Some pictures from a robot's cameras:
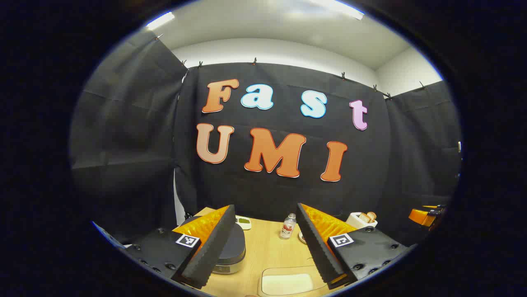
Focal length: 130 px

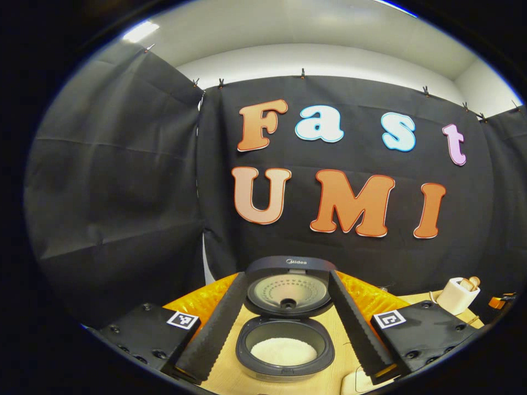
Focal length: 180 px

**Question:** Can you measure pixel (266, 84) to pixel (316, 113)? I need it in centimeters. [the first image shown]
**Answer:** 43

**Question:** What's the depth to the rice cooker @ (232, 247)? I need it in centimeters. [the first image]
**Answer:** 30

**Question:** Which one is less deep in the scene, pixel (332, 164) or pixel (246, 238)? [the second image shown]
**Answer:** pixel (332, 164)

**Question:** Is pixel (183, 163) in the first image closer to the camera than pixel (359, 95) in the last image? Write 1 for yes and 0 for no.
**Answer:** 0

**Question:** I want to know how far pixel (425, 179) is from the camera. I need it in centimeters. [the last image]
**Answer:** 52

